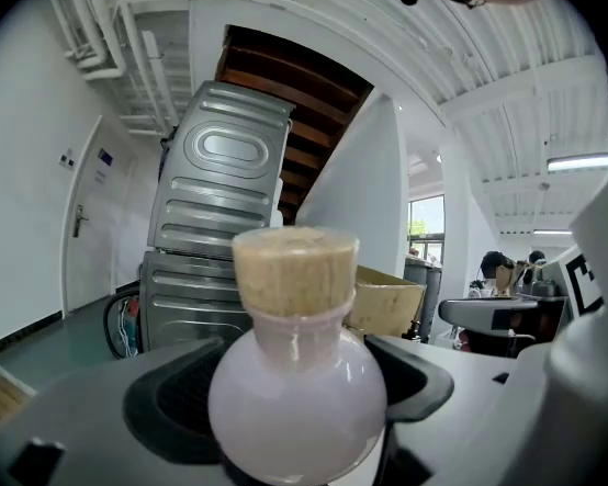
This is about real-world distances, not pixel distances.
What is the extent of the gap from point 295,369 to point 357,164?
1685mm

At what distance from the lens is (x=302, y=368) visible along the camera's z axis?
65 millimetres

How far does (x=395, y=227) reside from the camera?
102.0 cm

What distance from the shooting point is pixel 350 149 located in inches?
61.61

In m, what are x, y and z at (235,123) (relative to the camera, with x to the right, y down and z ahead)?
(-0.291, -0.528, 0.611)

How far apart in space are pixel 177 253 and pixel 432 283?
6.824ft

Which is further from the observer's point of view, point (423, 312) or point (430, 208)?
point (430, 208)

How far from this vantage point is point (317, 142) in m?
1.552

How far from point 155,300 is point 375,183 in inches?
59.70

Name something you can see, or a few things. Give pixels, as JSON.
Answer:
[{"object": "cork stopper", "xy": [294, 270]}]

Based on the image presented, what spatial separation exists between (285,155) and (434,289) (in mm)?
2084

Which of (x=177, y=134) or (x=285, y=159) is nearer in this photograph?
(x=177, y=134)

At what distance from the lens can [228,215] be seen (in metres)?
0.603

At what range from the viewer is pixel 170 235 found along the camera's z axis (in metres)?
0.506

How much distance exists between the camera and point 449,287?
1225 mm

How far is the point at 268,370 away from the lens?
0.065 meters

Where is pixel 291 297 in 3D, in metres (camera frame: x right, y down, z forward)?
(-0.005, 0.021, 0.061)

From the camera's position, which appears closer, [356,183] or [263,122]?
[263,122]
